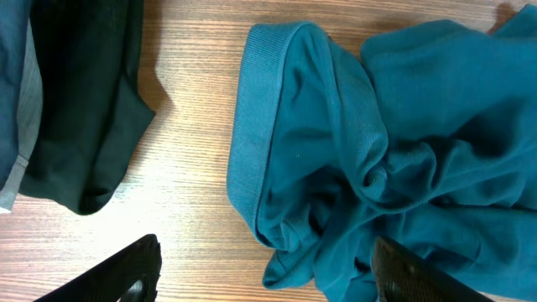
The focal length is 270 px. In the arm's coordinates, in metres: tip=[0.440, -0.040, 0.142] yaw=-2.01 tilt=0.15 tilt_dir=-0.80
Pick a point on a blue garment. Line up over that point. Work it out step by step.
Blue garment: pixel (428, 121)
Where the gripper would land: (259, 135)
Gap right in the picture ~ 0.130 m
Gap up in the picture ~ 0.020 m
Picture right, in the arm's axes = (cos(yaw), sin(yaw)) = (cos(-2.01), sin(-2.01)) = (-0.425, -0.905)
Picture up, in the arm's axes = (-sin(yaw), cos(yaw)) = (0.905, -0.425)
Move = gap right * picture right + gap up * picture up = 0.130 * (-0.425, -0.905) + 0.020 * (0.905, -0.425) = (-0.037, -0.126) m
Goal = tip + move = (0.440, -0.040) + (-0.037, -0.126) = (0.403, -0.166) m
Length of the move = sqrt((-0.037)**2 + (-0.126)**2) = 0.131 m
Already lined up (within 0.02 m)? 0.131 >= 0.02, so no
